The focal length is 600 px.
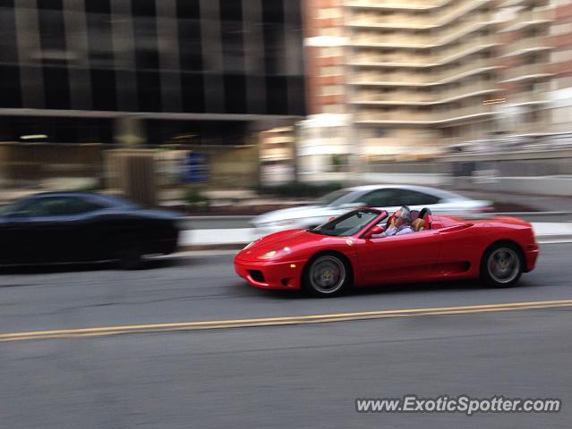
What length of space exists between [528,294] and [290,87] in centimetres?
1782

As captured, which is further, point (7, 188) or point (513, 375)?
point (7, 188)

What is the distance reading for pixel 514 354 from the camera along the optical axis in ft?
17.2

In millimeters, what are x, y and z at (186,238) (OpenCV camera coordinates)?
(-2363, 564, 14273)

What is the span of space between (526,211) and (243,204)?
8.92 meters

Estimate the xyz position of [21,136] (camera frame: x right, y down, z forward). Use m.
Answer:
(-9.72, -2.88, 22.09)

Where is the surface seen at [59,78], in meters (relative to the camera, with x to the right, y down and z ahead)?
(-8.05, -4.85, 21.33)

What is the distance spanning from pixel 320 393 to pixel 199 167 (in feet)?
63.3

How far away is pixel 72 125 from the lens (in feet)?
74.6

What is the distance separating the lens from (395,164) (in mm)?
45000

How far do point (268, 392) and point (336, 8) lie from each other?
6116cm

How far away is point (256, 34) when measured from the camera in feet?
77.9

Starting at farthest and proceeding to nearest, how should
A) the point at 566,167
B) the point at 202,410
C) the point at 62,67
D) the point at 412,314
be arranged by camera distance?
the point at 566,167 → the point at 62,67 → the point at 412,314 → the point at 202,410

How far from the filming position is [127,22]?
22188 mm

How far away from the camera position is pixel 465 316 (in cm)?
654

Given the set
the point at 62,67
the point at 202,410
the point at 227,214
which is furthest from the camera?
the point at 62,67

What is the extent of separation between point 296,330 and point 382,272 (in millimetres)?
1907

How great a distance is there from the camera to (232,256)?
11875mm

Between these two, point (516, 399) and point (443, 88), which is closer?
point (516, 399)

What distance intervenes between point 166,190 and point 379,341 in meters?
14.0

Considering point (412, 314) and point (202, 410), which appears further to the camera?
point (412, 314)

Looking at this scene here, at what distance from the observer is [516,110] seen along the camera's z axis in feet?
175

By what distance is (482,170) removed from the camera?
31000mm
